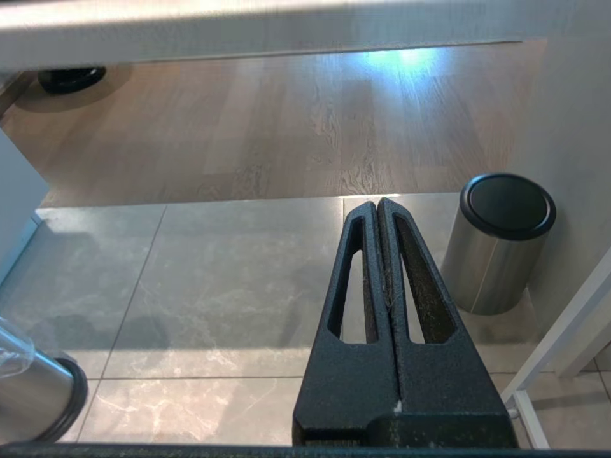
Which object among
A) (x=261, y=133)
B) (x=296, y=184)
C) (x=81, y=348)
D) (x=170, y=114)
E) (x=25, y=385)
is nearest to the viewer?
(x=25, y=385)

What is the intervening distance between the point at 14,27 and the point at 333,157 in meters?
1.161

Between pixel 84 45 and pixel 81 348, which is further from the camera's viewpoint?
pixel 81 348

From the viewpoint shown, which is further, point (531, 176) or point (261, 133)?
point (261, 133)

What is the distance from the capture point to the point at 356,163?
4.732ft

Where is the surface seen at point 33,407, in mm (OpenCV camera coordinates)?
(-568, 375, 904)

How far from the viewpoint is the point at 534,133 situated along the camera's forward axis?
3.206 feet

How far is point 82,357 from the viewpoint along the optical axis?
1092 millimetres

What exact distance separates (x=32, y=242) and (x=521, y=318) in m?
1.475

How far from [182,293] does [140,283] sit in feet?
0.458

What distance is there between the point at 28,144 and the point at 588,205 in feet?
6.353

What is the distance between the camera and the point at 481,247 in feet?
2.818

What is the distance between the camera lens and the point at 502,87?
5.414 ft

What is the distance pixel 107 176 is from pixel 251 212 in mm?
593

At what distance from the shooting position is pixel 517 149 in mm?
1087

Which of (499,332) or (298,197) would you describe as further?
(298,197)

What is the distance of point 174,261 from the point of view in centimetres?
125.4

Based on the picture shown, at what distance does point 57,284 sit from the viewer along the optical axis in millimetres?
1253

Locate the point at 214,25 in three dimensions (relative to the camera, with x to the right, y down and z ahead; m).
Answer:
(-0.075, -0.171, 0.351)

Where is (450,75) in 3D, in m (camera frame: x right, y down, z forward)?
(0.641, -0.679, 1.747)

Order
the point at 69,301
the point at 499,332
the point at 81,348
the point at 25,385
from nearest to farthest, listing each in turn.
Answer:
the point at 25,385 < the point at 499,332 < the point at 81,348 < the point at 69,301

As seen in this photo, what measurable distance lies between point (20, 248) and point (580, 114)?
5.105 feet

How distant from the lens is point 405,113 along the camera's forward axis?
1.598 metres
